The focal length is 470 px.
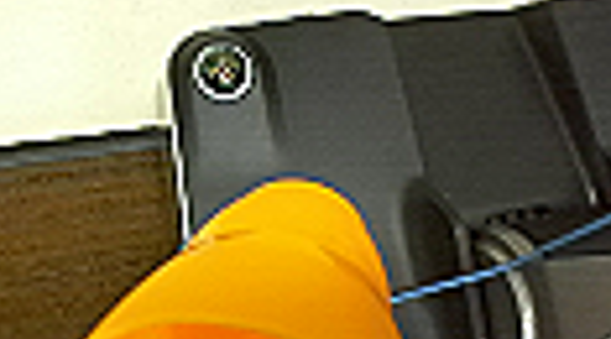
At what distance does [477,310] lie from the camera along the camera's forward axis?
374 millimetres

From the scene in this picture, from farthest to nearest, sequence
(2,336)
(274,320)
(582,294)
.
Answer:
(2,336), (582,294), (274,320)

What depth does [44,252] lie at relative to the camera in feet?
2.14

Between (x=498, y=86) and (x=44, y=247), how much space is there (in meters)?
0.62

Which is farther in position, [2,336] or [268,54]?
[2,336]

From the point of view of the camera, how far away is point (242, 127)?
0.44 metres

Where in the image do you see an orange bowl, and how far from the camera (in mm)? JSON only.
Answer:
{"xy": [242, 320], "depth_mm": 85}

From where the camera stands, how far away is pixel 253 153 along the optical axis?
0.43 meters

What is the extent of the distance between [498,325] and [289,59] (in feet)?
0.99

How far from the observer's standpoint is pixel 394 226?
424 mm

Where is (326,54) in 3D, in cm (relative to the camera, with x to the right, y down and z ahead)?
(2.0, -11.3, 47.2)

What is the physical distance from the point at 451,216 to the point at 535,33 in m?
0.28

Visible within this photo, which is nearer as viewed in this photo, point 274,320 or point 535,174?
point 274,320

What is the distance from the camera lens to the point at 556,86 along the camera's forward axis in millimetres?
521

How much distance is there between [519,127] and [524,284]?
225 millimetres

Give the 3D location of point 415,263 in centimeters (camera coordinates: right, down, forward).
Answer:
(9.6, 8.3, 41.4)

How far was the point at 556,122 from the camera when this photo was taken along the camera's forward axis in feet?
1.70

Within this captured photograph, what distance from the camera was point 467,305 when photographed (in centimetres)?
38.1
